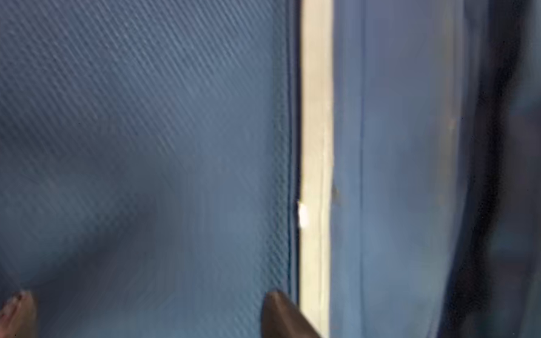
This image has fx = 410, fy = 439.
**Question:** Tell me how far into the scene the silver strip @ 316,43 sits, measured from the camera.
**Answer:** about 0.132m

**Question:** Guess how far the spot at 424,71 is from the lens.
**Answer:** about 0.165m

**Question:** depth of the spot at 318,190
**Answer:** about 0.140m

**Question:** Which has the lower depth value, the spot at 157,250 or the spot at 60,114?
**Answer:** the spot at 60,114

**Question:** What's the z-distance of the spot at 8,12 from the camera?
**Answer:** about 0.079m

